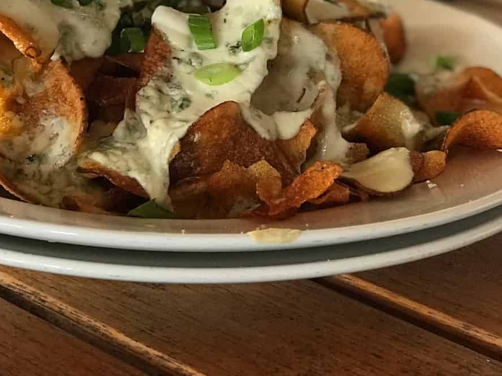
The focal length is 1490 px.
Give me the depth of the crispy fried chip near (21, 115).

47.9 centimetres

